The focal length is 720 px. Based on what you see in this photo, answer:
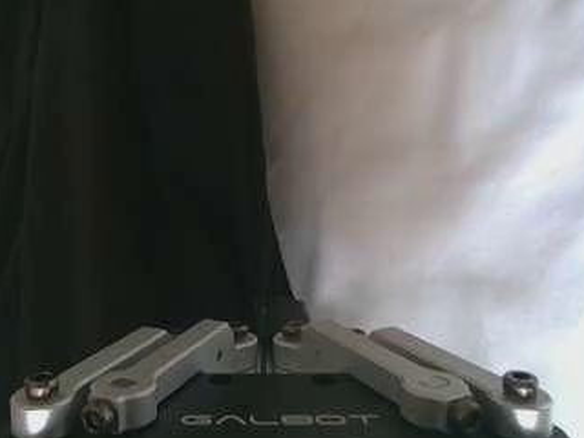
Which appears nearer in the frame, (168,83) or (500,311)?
(500,311)

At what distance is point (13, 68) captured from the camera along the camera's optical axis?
367 mm

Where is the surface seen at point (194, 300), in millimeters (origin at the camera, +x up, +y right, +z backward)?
(-27, -33, -240)

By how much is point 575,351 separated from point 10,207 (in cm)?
23.3

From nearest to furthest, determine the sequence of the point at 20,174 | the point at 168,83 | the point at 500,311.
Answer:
the point at 500,311 → the point at 168,83 → the point at 20,174

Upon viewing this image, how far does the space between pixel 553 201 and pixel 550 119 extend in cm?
2.2

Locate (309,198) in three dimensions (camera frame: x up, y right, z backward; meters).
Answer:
(0.007, 0.005, -0.232)

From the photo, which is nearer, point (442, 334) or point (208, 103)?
point (442, 334)

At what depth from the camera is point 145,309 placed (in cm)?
24.3

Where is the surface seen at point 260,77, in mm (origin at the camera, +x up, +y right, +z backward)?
(51, -12, -253)

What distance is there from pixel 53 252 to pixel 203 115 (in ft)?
0.25

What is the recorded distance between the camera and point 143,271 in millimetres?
247

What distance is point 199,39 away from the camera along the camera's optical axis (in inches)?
10.36

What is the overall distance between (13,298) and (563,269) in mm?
212

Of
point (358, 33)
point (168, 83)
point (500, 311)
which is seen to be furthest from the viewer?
point (168, 83)

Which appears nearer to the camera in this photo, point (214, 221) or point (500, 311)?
point (500, 311)

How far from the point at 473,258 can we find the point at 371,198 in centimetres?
3.6

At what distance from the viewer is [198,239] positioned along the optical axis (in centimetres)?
24.5

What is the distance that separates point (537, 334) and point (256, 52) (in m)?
0.14

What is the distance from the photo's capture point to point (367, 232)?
0.714ft

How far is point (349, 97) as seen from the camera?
22.9cm

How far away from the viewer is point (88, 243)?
250 millimetres

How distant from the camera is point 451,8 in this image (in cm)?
21.3
